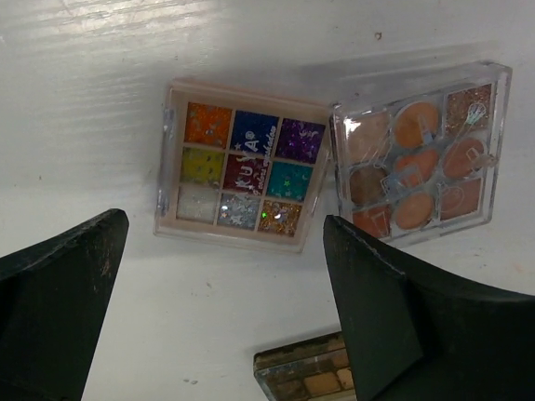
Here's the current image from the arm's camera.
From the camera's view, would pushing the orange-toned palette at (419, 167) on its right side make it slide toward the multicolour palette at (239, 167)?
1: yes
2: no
1
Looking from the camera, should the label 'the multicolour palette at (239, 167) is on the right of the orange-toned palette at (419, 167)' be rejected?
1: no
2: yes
2
